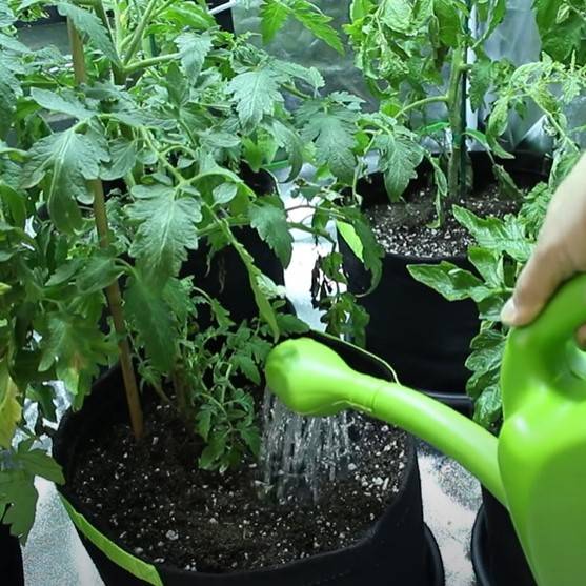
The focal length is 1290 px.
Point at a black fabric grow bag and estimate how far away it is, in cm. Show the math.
Position in the image: (337, 568)
Edges: (65, 477), (438, 552)
Size in the image = sqrt((438 - 65)^2 + (552 - 477)^2) = 380 px
Real size: about 33.1 cm
Distance = focal length * real size / size in the image = 1290 * 33.1 / 380 = 112.4 cm
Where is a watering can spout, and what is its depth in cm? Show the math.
Position in the image: (380, 401)
Edges: (268, 357), (496, 458)
Size in the image = sqrt((496 - 268)^2 + (458 - 357)^2) = 249 px
Real size: about 18.6 cm
Distance = focal length * real size / size in the image = 1290 * 18.6 / 249 = 96.4 cm
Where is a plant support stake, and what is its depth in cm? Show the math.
Position in the image: (105, 243)
Edges: (67, 19), (137, 439)
Size in the image = sqrt((137 - 67)^2 + (439 - 19)^2) = 426 px
Real size: about 36.7 cm
Distance = focal length * real size / size in the image = 1290 * 36.7 / 426 = 111.1 cm
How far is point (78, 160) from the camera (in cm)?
93.1
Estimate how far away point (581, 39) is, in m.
1.203
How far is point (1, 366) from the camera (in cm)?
99.0
